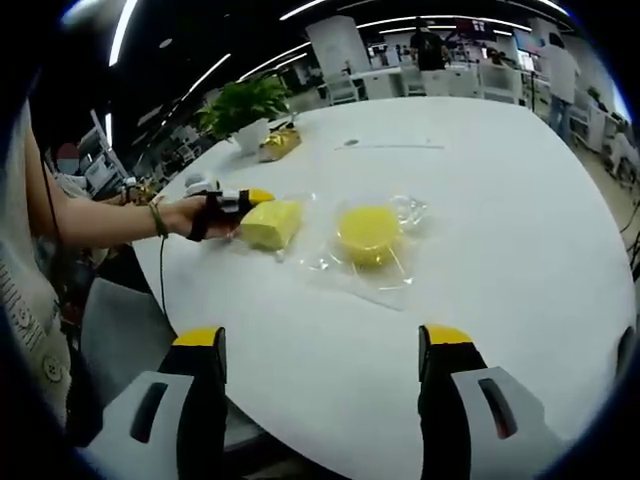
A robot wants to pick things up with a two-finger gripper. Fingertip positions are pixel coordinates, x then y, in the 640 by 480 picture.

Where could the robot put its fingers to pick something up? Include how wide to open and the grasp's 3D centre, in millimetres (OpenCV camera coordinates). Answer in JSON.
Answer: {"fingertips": [[338, 250], [405, 233]], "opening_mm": 90, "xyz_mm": [66, 6, 266]}

